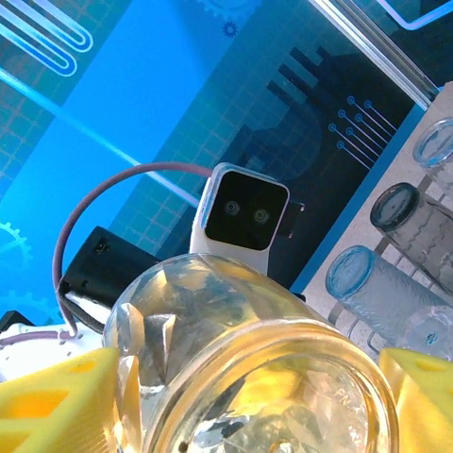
Q: Is nudging the grey cup @ (409, 217) to the right in the camera frame the way to close the gap between it and the gripper? Answer in JSON.
A: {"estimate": "no"}
Q: Which border of the image, left or right, is farther from the blue cup @ (362, 278)? Answer in JSON.
A: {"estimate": "left"}
